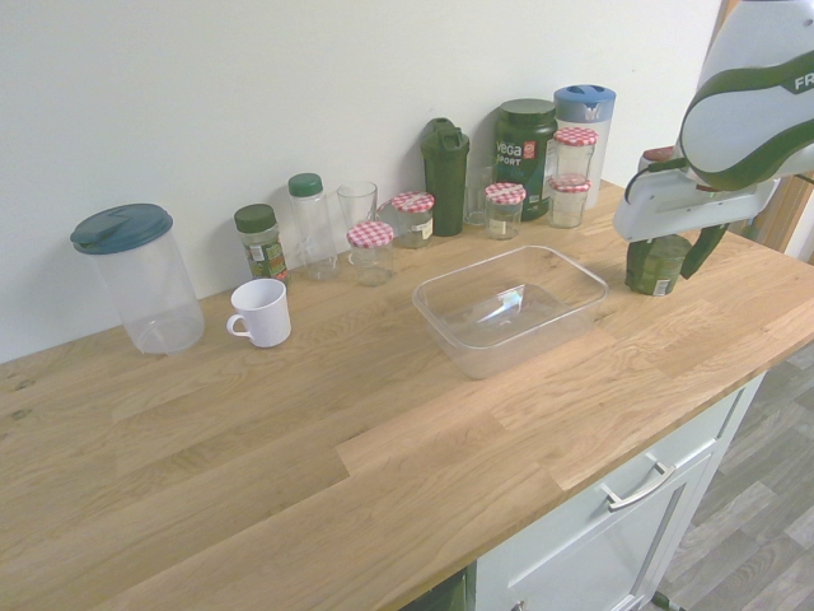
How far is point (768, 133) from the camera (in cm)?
38.7
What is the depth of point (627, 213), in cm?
59.0
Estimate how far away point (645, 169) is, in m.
0.560
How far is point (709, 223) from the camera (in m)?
0.621
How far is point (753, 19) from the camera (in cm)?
45.8
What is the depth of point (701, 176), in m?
0.450
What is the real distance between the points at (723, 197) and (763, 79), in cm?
24.4
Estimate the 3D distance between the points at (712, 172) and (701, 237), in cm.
26.7
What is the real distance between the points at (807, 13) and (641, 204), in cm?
21.2
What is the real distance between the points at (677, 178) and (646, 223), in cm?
5.8
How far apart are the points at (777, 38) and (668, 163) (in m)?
0.144
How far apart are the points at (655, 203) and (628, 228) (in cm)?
4.0
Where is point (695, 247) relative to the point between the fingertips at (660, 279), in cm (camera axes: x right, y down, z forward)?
3.6, -4.2, -2.2
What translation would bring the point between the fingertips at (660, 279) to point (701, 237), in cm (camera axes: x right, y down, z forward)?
3.6, -5.4, -3.6
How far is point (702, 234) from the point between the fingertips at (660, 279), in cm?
7.8
